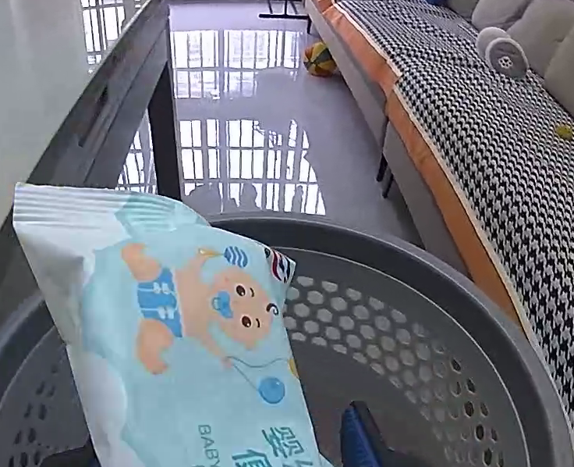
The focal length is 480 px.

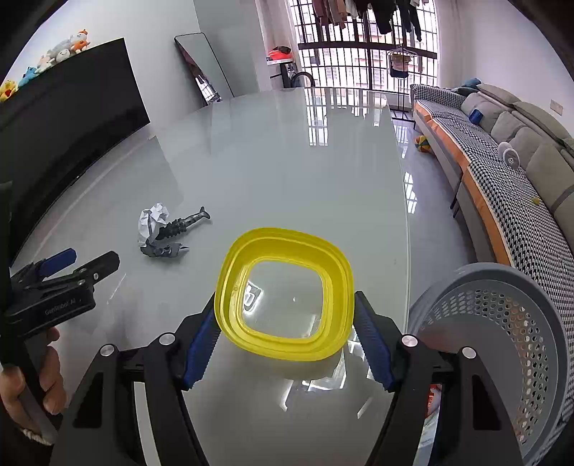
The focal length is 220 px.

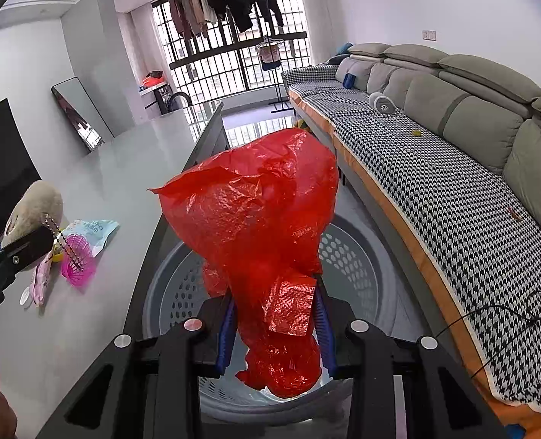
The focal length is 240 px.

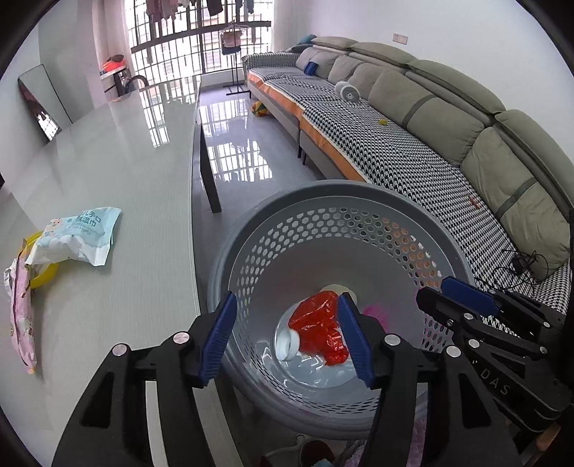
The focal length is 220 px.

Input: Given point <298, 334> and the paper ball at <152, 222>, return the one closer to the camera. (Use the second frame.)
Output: Point <298, 334> is closest.
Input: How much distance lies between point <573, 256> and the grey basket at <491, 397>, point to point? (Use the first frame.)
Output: About 57.1 centimeters apart.
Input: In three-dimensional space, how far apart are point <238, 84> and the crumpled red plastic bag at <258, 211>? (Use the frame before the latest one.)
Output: I'd say 391.1 centimeters.
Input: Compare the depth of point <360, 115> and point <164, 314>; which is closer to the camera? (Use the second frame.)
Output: That's point <164, 314>.
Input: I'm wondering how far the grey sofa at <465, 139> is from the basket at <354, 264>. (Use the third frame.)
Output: 102.0 centimeters
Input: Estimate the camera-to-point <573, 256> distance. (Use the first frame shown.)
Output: It's roughly 64.7 centimeters from the lens.
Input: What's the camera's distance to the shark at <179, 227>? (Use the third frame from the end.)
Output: The camera is 22.8 centimeters from the shark at <179, 227>.
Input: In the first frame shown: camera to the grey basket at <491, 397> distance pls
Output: The depth is 19.7 centimeters.
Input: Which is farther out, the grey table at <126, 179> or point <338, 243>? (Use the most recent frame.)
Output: Point <338, 243> is the more distant one.
